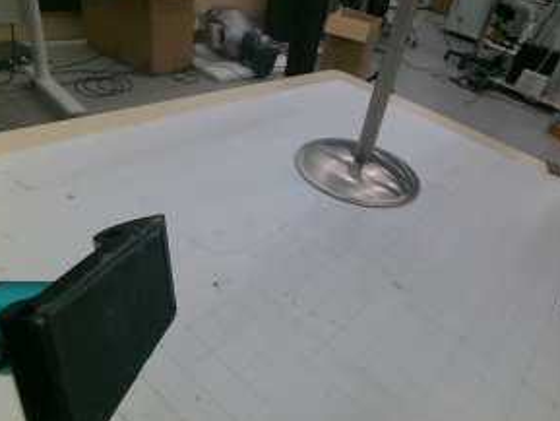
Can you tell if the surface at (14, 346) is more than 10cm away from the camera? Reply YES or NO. NO
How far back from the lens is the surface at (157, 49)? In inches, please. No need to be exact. about 88in
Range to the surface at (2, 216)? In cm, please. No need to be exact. about 34cm
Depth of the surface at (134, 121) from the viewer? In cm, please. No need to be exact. about 50cm
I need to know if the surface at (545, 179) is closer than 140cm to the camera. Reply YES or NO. YES
